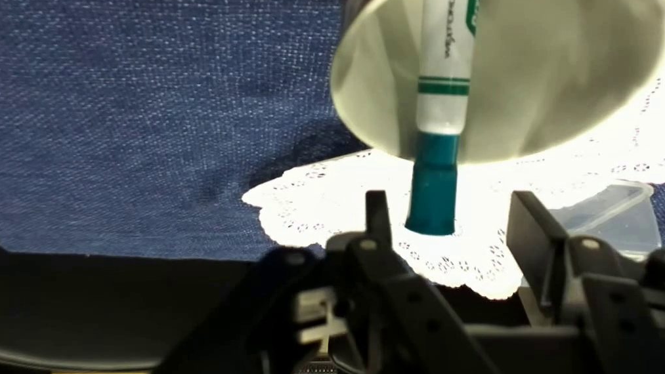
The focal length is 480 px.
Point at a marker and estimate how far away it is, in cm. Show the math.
Pixel: (443, 103)
Endpoints: (417, 93), (468, 96)
Size in the image = sqrt((468 - 417)^2 + (96 - 93)^2) = 51 px
Real size ≈ 1.6 cm
Distance from the camera = focal length * real size / size in the image = 480 * 1.6 / 51 = 15.1 cm
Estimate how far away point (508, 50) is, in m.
0.169
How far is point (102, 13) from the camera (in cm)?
22.7
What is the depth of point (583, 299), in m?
0.096
